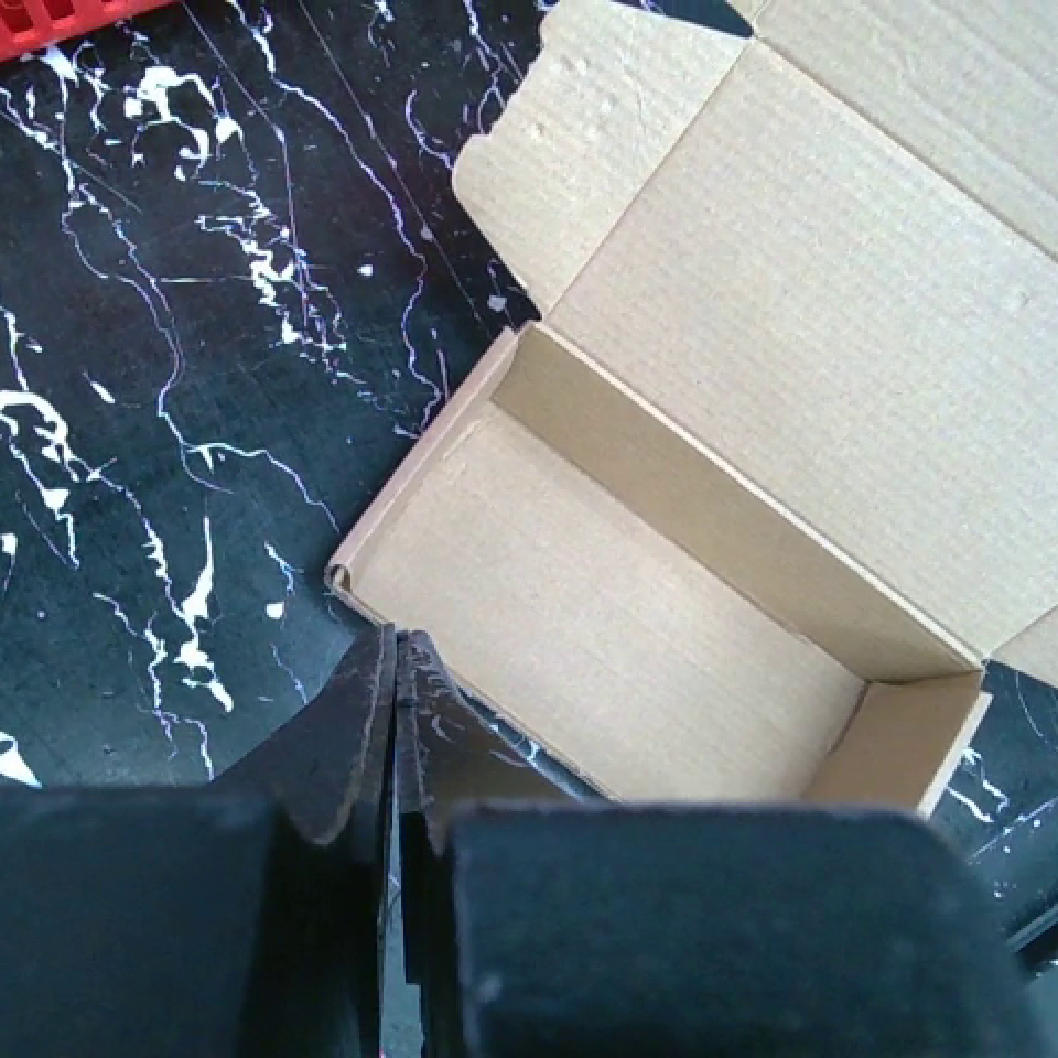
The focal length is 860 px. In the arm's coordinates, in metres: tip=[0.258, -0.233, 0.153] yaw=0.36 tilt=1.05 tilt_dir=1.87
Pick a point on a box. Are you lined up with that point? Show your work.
Box: pixel (726, 523)
Spot straight below the gripper: (350, 668)
Error right in the image ≈ 0.119 m
Error up in the image ≈ 0.047 m
Image right, in the arm's axes = (cos(yaw), sin(yaw)) = (cos(0.36), sin(0.36)) = (0.936, 0.352)
Image up, in the arm's axes = (-sin(yaw), cos(yaw)) = (-0.352, 0.936)
Move = error right × image right + error up × image up = 0.119 × (0.936, 0.352) + 0.047 × (-0.352, 0.936) = (0.095, 0.086) m
Target = tip + move = (0.258, -0.233) + (0.095, 0.086) = (0.353, -0.147) m
Distance to move = √(0.095² + 0.086²) = 0.128 m
Lined up (within 0.02 m)? 0.128 ≥ 0.02, so no
